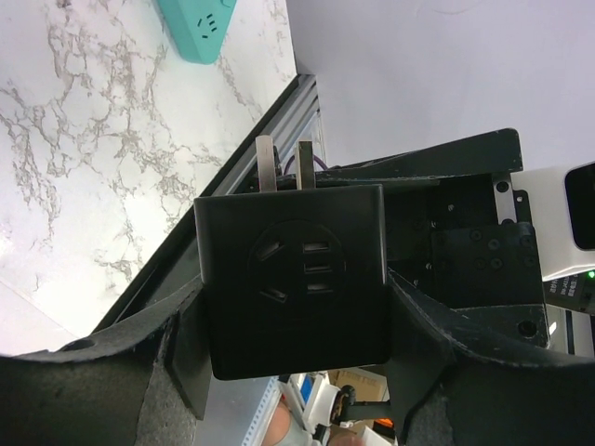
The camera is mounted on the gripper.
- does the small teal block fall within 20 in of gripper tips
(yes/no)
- Yes
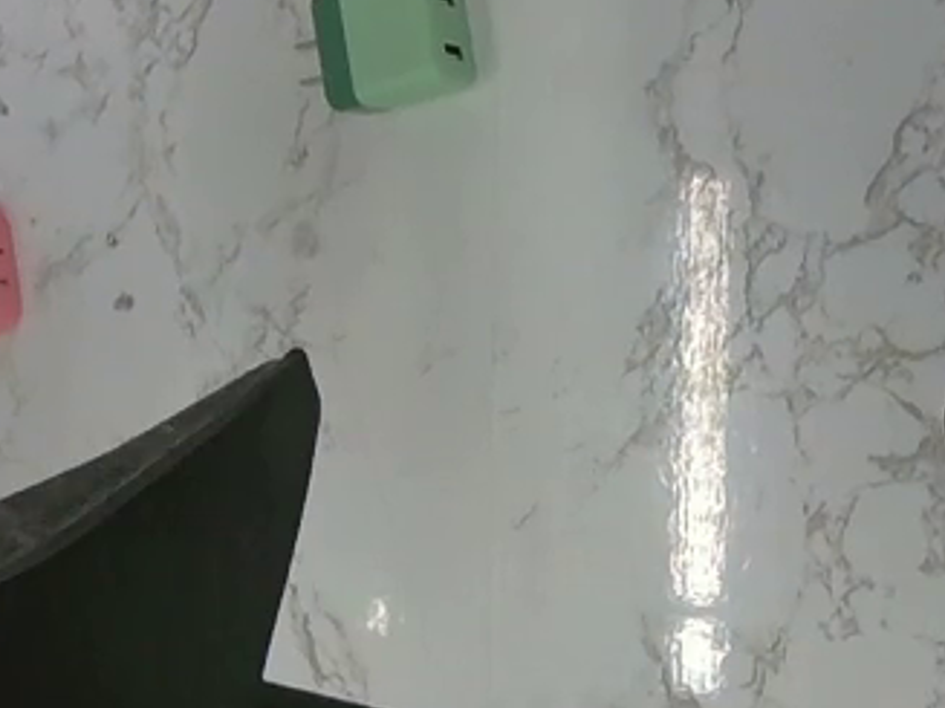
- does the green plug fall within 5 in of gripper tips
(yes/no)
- No
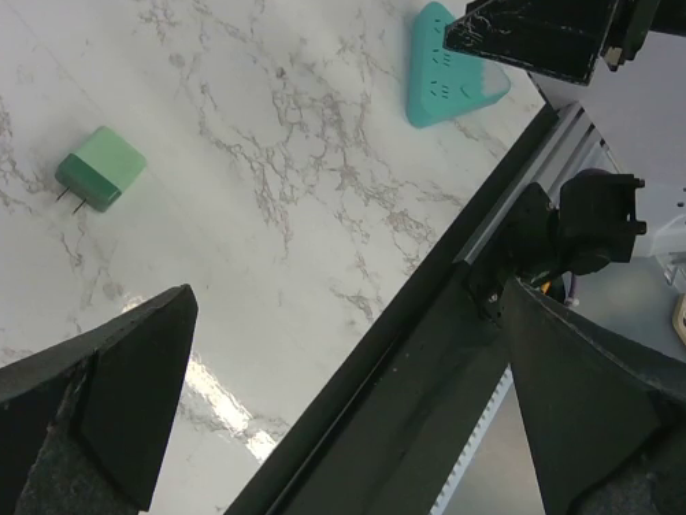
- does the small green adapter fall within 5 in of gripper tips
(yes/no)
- No
